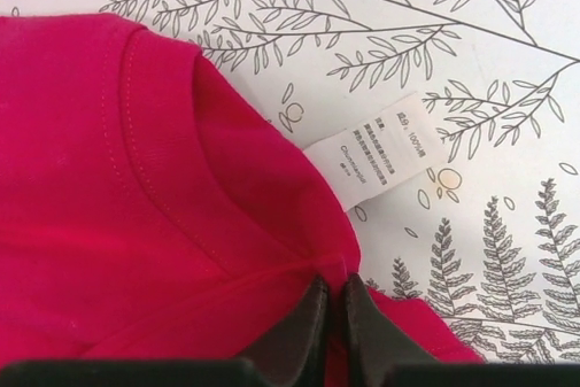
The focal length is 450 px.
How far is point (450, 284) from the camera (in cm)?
15.6
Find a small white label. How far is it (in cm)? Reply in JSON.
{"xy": [368, 159], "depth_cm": 15.0}
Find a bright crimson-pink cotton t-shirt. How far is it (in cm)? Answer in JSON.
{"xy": [153, 224], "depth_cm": 14.5}
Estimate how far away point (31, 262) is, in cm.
14.6
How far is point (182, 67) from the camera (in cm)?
13.9
